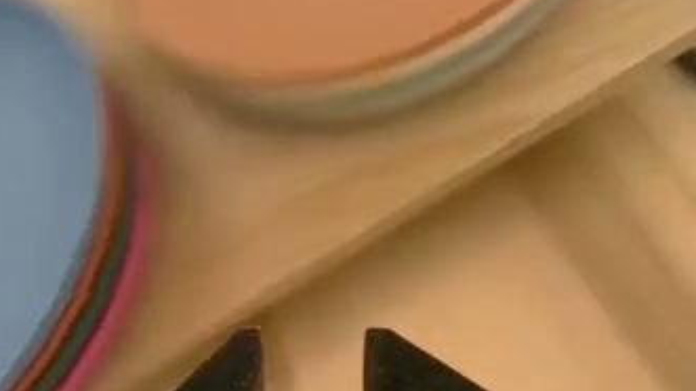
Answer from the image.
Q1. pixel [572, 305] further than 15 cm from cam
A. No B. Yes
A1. B.

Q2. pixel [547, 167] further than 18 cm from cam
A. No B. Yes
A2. B.

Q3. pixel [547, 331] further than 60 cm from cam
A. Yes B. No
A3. B.

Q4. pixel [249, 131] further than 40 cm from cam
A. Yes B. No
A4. B.

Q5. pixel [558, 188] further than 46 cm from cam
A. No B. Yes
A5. A.

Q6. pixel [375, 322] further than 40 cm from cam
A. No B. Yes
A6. A.

